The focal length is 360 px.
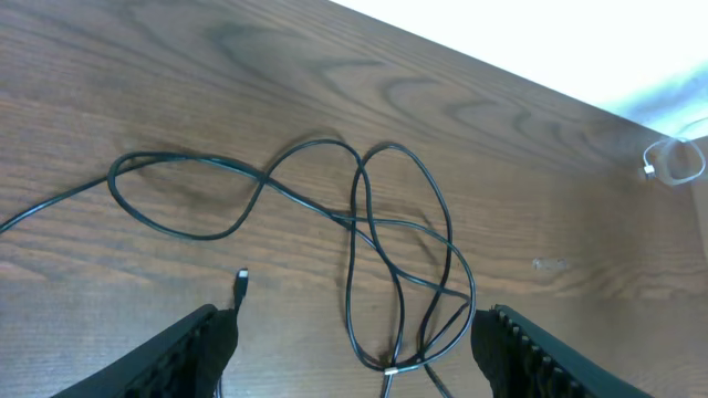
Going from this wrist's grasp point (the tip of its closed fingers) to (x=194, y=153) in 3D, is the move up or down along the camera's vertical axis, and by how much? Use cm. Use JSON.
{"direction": "up", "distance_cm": 7.8}

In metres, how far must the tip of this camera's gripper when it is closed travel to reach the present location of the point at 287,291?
0.272

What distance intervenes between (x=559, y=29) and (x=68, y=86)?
57.0cm

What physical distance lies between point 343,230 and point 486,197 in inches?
8.86

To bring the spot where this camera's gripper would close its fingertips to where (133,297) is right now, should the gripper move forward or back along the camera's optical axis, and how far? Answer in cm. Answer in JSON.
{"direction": "forward", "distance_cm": 20.0}

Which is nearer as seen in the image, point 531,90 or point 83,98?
point 83,98

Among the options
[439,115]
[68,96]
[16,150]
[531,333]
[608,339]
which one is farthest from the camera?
[608,339]

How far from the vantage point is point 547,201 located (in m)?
0.558

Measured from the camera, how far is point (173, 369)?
7.2 centimetres

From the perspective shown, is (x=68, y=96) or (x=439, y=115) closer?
(x=68, y=96)

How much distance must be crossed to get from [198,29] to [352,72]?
0.574 feet

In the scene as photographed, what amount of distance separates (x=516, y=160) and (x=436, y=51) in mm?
202

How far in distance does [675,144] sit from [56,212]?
1093mm

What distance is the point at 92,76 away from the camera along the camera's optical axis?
12.36 inches

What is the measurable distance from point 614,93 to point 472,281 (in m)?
0.466

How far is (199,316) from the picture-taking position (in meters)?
0.084

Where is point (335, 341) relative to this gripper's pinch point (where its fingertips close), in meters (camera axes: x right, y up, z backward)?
(-0.020, -0.110, -0.269)

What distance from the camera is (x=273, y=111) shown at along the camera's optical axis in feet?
1.261

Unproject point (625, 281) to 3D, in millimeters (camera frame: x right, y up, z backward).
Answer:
(460, -140, -609)

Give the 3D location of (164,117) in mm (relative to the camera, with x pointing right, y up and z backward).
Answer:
(-180, 76, -334)

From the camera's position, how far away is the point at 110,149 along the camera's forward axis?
1.013ft

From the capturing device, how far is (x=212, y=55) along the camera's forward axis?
367 millimetres

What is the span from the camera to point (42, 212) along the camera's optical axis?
280 mm

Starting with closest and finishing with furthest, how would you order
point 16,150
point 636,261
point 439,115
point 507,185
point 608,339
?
point 16,150 < point 439,115 < point 507,185 < point 608,339 < point 636,261

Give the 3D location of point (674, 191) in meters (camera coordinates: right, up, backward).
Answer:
(0.673, 0.016, -0.754)

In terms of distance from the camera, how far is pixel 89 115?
12.09 inches

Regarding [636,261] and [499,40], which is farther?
[636,261]
